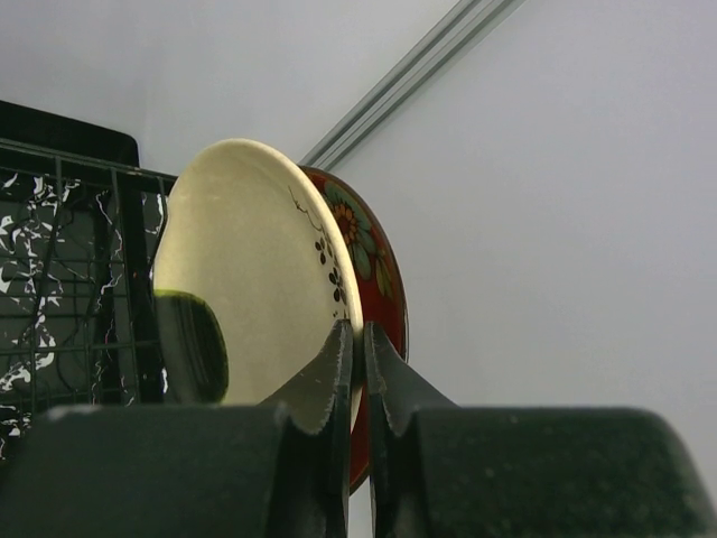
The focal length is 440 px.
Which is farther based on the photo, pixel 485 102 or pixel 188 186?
pixel 485 102

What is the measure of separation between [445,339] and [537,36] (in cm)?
28.9

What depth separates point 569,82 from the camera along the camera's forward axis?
0.365 metres

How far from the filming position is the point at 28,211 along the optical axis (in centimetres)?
41.9

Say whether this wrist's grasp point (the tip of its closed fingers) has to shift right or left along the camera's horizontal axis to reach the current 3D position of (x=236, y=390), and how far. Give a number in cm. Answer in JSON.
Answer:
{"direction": "left", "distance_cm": 5.9}

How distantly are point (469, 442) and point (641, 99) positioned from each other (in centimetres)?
38.9

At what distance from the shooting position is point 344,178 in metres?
0.541

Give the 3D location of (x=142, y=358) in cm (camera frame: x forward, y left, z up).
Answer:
(40.6, 20.5, -7.8)

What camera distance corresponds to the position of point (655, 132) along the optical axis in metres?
0.322

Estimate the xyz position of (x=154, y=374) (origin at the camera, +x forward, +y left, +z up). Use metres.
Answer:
(0.407, 0.195, -0.094)

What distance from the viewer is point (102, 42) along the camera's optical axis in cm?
35.5

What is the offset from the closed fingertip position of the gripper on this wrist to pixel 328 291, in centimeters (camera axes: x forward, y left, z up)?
(2.2, 1.2, 1.2)

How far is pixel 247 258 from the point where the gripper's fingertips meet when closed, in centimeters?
8.0

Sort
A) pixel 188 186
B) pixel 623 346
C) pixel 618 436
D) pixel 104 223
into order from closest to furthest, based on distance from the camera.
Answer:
pixel 618 436, pixel 188 186, pixel 623 346, pixel 104 223

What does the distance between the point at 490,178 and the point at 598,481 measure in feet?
1.334

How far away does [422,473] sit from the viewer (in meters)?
0.031

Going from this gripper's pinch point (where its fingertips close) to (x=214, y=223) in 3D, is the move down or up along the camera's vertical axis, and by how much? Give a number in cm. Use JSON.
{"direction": "up", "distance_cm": 4.3}

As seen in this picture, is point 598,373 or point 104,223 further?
point 104,223

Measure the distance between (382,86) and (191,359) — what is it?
37.5cm

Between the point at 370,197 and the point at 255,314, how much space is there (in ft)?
1.080

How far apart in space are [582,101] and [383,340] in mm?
335

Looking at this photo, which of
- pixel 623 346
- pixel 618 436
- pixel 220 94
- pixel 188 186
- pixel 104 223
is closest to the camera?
pixel 618 436

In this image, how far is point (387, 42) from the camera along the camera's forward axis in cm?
43.5

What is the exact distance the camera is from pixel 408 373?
9.6 cm

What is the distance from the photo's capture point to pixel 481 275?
0.412 metres

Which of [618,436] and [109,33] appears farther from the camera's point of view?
[109,33]

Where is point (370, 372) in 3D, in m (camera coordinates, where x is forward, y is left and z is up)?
(0.098, -0.002, -0.022)
